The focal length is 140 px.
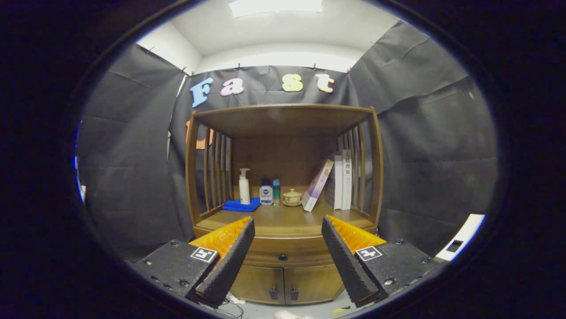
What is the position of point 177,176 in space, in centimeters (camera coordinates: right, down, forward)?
(-92.4, 14.5, 92.2)

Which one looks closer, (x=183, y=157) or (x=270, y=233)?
(x=270, y=233)

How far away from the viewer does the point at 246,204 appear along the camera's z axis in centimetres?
57.4

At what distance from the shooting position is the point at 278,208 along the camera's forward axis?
58.0cm

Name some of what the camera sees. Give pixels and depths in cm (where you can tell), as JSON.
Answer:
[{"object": "folded blue cloth", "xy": [240, 207], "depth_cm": 52.9}, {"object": "small dark knob", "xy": [283, 257], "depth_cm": 30.9}, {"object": "white pump bottle", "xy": [244, 186], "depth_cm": 60.1}, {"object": "dark wooden cabinet", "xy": [283, 195]}]

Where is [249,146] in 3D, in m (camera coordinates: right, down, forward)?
(-0.188, -0.086, 0.687)

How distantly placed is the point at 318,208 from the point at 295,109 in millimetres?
451

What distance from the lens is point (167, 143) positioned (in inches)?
34.48

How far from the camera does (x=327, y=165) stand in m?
0.529

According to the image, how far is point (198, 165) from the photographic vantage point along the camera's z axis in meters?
0.961

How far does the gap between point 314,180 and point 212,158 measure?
42.7 centimetres

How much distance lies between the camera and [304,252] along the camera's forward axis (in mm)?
312

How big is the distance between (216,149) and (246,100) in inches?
30.37

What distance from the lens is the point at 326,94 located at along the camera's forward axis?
3.921ft

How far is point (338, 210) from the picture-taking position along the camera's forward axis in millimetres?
501

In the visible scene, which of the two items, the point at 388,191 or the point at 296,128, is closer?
the point at 296,128

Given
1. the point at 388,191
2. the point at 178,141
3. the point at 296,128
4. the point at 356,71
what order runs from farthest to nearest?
the point at 356,71 > the point at 178,141 > the point at 388,191 > the point at 296,128

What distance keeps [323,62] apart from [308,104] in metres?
1.546
